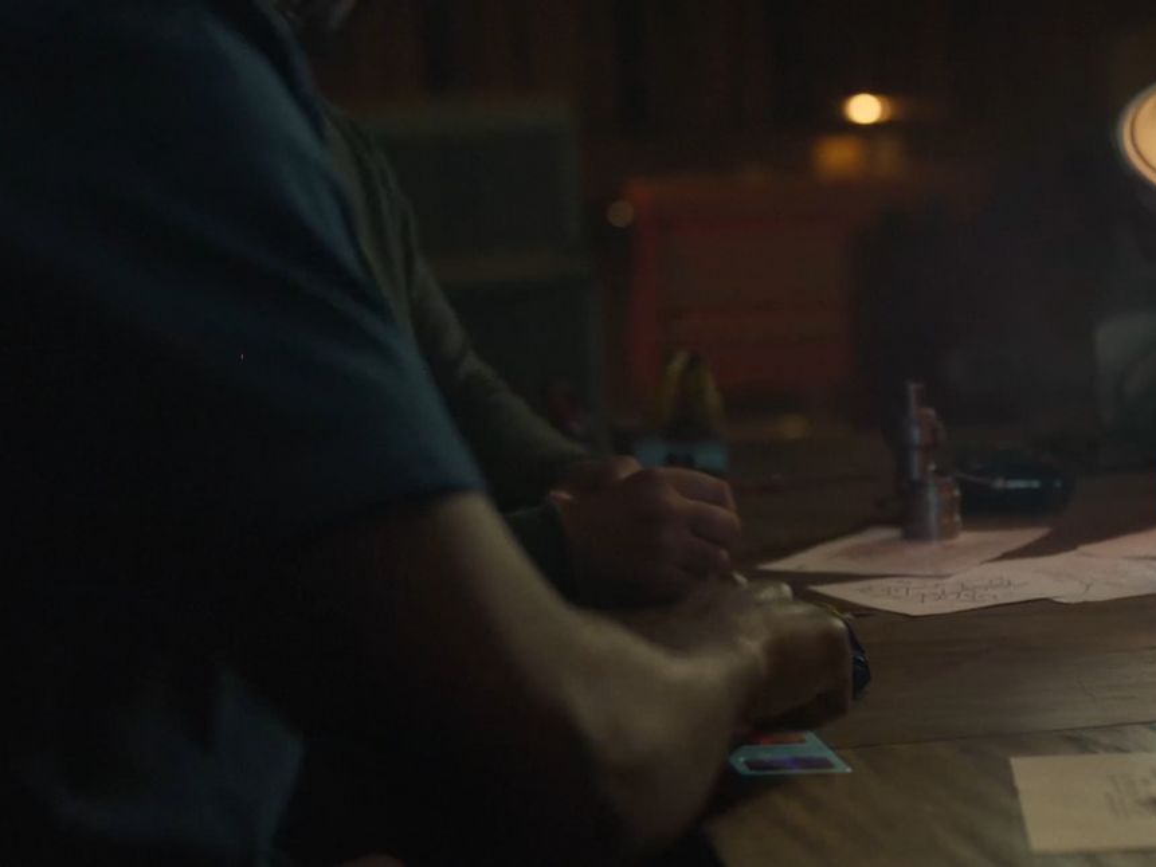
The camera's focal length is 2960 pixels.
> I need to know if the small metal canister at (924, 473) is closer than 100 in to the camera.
yes
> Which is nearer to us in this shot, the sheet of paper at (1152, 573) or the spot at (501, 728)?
The spot at (501, 728) is closer.
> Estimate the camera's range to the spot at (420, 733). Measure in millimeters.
Its depth is about 1316 mm.
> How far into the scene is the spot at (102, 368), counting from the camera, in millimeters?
Close to 1288 mm.
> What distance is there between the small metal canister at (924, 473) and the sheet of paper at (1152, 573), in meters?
I'd say 0.260 m.
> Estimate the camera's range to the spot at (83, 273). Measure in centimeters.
The spot at (83, 273) sits about 128.5 cm away.
